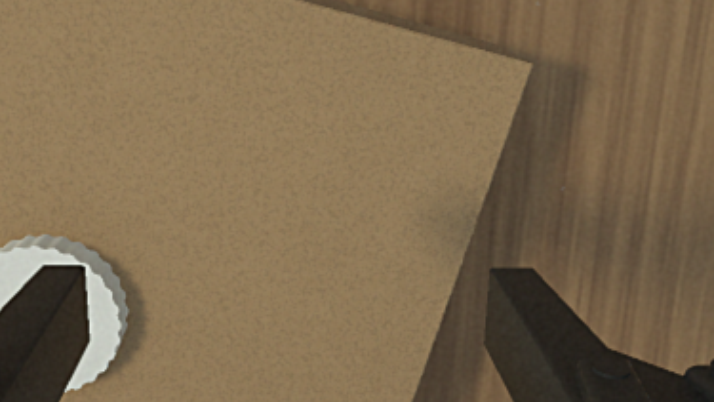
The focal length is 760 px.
The estimated depth of the box at 119,140 from the camera is 0.25 meters.
The depth of the cap at 19,265 is 0.26 meters.
From the viewpoint of this photo, point 136,307 is 0.28 meters away.
From the lens, point 448,260 is about 0.28 meters away.
The cap at 19,265 and the box at 119,140 are 0.06 meters apart.
By my estimate, point 73,187 is 0.26 meters from the camera.
